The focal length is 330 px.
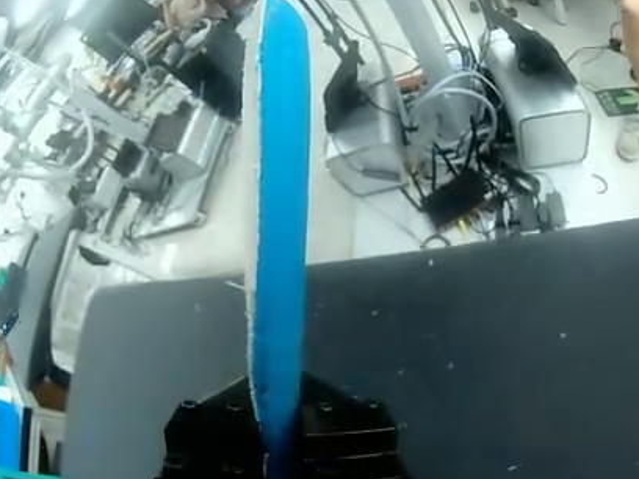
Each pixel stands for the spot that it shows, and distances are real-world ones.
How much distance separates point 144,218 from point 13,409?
155.2cm

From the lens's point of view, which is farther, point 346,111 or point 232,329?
point 346,111

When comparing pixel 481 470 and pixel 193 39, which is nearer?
pixel 481 470

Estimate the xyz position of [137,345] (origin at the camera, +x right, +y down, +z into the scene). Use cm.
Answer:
(-22.5, 13.2, 35.3)

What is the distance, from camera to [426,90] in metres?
0.859

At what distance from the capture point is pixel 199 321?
0.307 meters

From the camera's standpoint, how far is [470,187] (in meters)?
0.881

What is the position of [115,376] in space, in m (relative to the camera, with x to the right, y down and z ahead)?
(-0.271, 0.184, 0.356)

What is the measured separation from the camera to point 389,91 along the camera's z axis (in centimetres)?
95.6

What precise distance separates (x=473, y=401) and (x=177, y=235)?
1.937 m

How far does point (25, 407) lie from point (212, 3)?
278.8 centimetres

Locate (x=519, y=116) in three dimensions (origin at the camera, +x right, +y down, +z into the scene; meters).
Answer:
(0.512, -0.311, 0.685)

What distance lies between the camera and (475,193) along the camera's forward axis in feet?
2.837

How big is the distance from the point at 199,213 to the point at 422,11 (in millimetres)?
1477

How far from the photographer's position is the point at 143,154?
6.613 ft

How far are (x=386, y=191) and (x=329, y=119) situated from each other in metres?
0.300

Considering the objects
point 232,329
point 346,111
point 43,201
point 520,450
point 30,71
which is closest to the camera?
point 520,450

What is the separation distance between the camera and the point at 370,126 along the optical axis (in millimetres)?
922

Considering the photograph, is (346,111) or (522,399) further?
(346,111)

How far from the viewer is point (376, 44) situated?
1.980ft

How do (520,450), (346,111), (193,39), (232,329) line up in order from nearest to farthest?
(520,450) → (232,329) → (346,111) → (193,39)

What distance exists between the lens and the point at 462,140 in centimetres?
91.8

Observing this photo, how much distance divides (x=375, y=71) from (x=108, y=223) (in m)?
2.621
